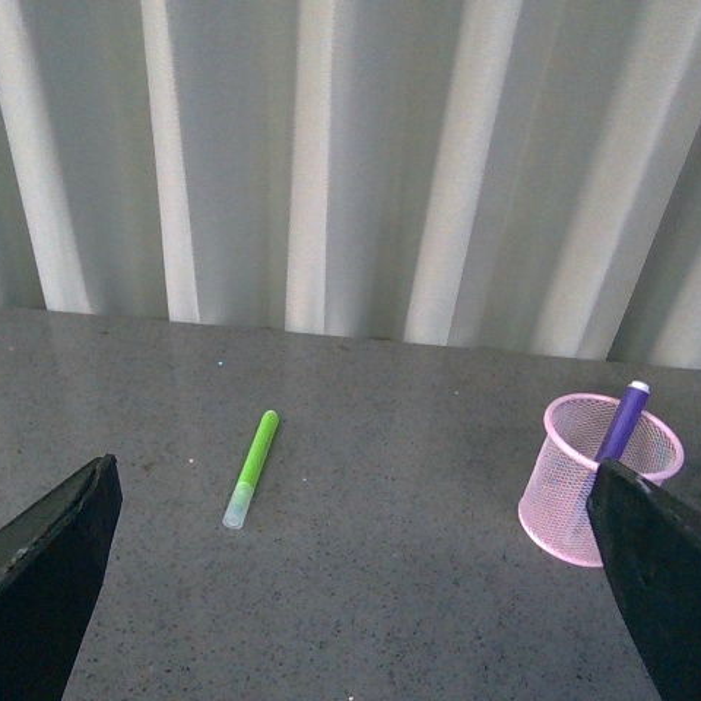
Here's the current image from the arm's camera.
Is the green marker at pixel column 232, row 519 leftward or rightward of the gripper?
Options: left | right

left

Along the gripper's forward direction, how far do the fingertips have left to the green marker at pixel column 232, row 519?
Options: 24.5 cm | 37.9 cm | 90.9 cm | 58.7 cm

24.5 cm

